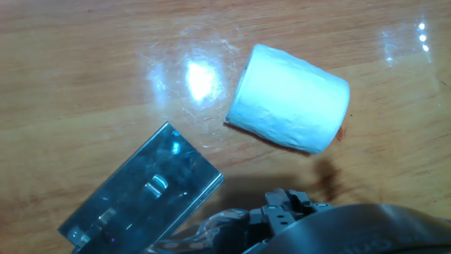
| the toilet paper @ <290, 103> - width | 0.11 meters |
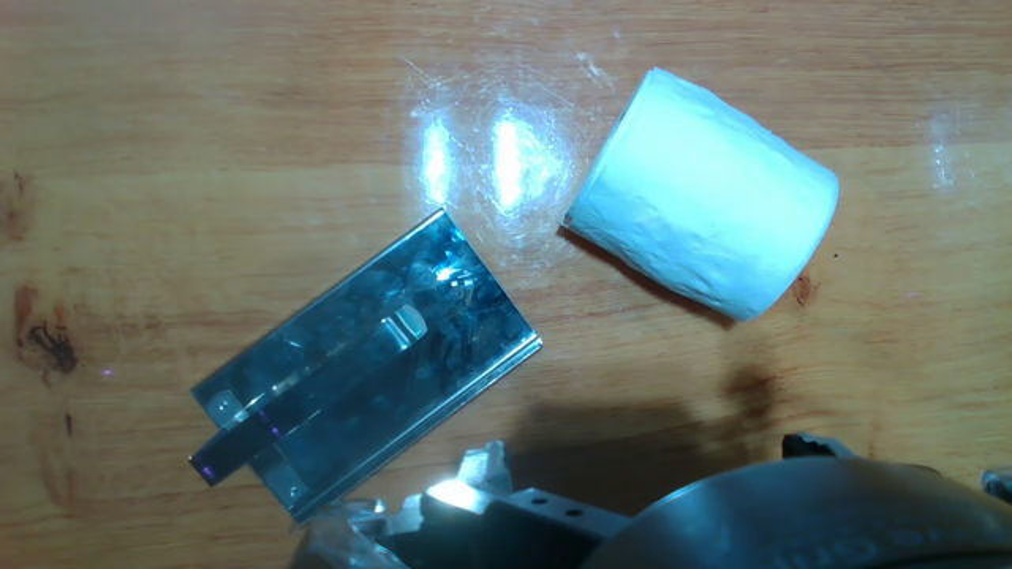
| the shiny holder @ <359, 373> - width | 0.10 meters |
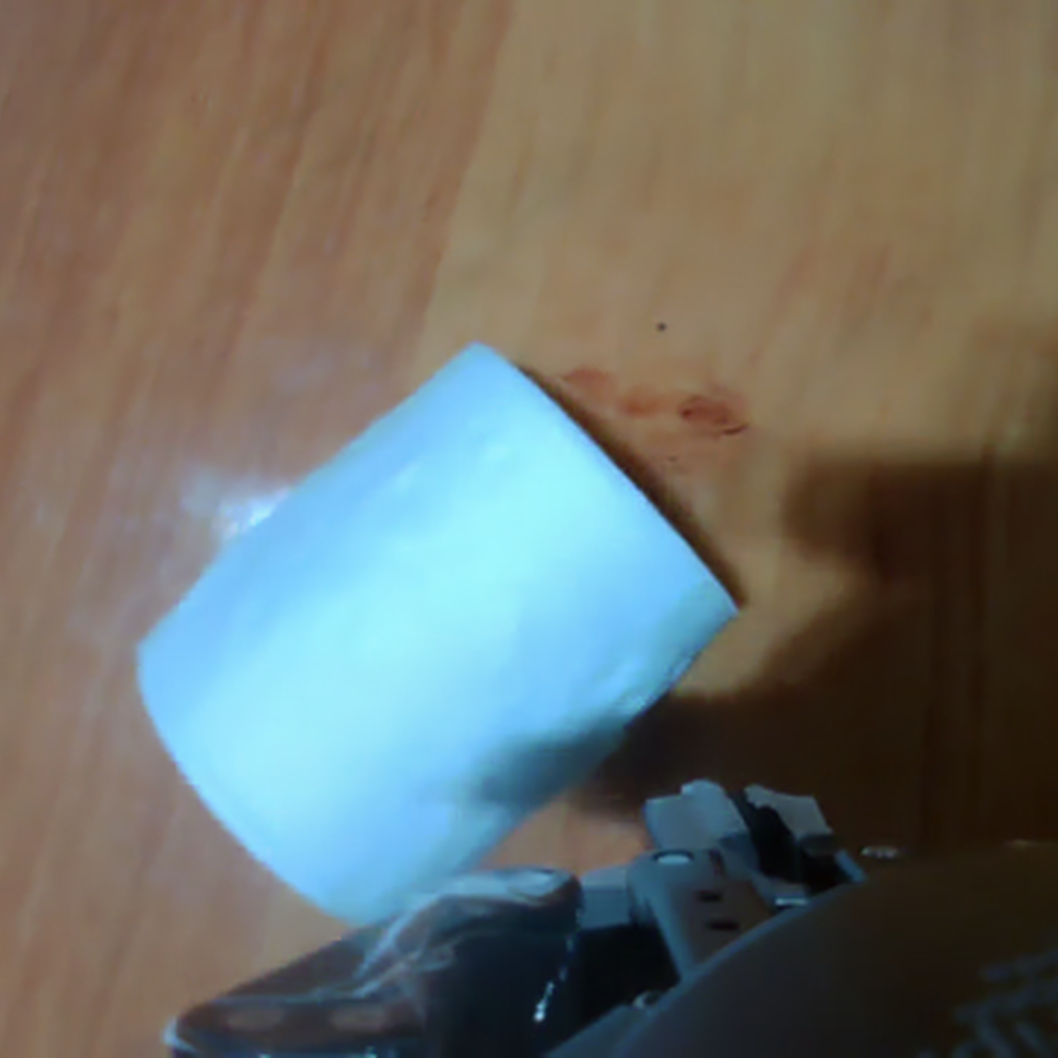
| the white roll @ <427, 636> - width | 0.11 meters |
